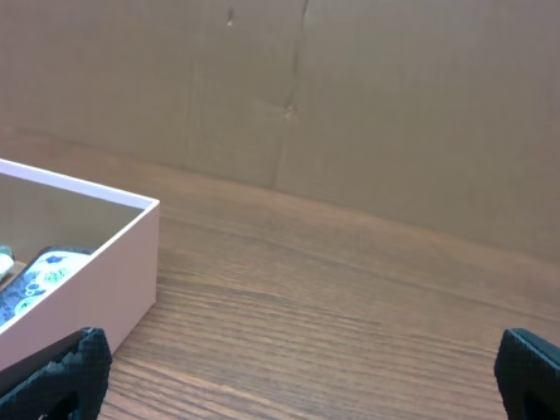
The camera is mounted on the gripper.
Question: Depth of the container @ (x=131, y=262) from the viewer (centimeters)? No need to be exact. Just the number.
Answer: 32

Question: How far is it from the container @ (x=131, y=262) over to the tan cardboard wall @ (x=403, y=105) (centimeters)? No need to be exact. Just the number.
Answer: 41

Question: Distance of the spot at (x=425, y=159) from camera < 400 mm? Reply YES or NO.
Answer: NO

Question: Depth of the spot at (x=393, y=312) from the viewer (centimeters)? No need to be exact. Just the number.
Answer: 42

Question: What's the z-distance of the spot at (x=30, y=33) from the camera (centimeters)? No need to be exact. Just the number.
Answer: 62

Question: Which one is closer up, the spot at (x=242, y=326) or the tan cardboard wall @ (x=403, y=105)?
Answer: spot at (x=242, y=326)

